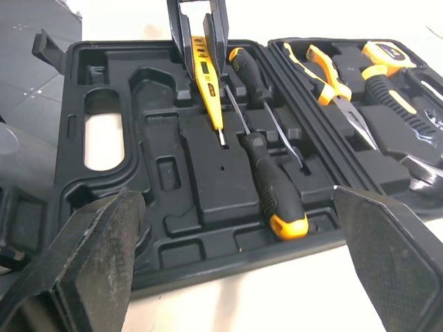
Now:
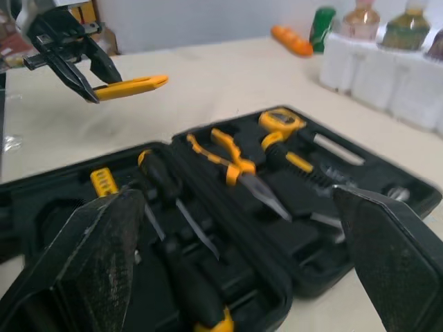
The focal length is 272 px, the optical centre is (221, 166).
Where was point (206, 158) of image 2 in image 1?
[301, 71]
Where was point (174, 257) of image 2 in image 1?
[259, 152]
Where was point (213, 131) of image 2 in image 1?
[311, 47]
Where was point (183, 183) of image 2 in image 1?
[273, 88]
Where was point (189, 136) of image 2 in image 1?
[285, 45]
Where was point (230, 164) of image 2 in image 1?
[325, 84]
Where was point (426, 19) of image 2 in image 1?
out of view
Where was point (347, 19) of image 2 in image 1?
out of view
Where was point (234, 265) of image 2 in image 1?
[317, 177]
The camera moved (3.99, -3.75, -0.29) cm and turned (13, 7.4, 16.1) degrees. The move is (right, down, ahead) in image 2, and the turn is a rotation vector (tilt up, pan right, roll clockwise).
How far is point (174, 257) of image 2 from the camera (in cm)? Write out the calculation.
In image 1: (259, 152)
Lens distortion: small
With the camera's turn undone = (259, 152) rotated by (-13, -7.4, -16.1) degrees = (227, 208)
Disparity in x = 227 - 174 = 53 px
Pixels from centre = 227 - 221 = 6 px
Depth = (focal length * move right - pixels from centre * move ahead) / disparity = (272 * 3.99 - 6 * (-0.29)) / 53 = (1085.28 - (-1.74)) / 53 = 1087.02 / 53 = 20.5 cm
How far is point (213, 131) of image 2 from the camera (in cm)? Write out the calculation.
In image 1: (311, 47)
Lens distortion: small
With the camera's turn undone = (311, 47) rotated by (-13, -7.4, -16.1) degrees = (244, 103)
Disparity in x = 244 - 213 = 31 px
Pixels from centre = 244 - 221 = 23 px
Depth = (focal length * move right - pixels from centre * move ahead) / disparity = (272 * 3.99 - 23 * (-0.29)) / 31 = (1085.28 - (-6.67)) / 31 = 1091.95 / 31 = 35.2 cm
